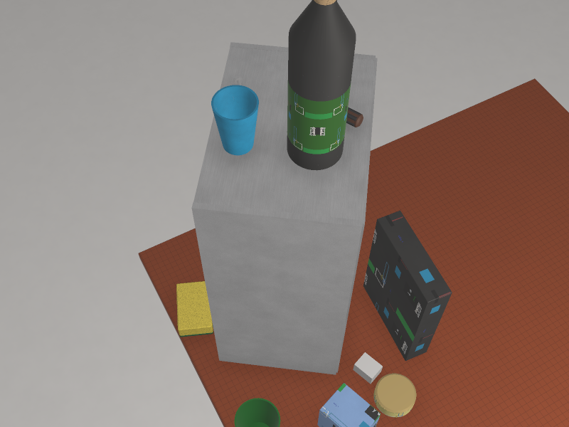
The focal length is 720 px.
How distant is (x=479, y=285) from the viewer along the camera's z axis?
1.67 meters

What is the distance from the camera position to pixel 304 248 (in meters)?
1.12

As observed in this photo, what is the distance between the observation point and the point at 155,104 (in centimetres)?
280.2

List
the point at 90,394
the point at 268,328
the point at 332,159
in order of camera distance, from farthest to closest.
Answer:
the point at 90,394 → the point at 268,328 → the point at 332,159

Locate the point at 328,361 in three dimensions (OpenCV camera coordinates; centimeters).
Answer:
(9.0, 30.4, 148.8)

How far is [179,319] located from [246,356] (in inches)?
6.72

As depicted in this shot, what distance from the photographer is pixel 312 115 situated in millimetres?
1006

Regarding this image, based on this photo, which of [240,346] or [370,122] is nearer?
[370,122]

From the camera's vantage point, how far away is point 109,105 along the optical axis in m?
2.80

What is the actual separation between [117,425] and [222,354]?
0.76 m

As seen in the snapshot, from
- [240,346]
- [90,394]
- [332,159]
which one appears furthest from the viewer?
[90,394]

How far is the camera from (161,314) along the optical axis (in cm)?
231.0

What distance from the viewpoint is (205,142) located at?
8.858ft

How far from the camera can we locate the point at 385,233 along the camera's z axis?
1412mm

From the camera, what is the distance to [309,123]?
1.02 m

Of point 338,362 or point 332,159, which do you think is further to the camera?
point 338,362

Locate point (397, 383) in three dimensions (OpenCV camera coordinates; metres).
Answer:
(0.234, 0.352, 1.500)

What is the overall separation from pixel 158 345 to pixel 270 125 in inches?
50.38

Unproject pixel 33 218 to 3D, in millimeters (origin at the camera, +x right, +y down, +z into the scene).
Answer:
(-873, 16, 2510)

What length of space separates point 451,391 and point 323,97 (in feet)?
2.70

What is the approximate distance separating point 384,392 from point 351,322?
0.613 ft

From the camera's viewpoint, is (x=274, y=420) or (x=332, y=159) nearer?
(x=332, y=159)

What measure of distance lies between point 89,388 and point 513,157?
54.81 inches
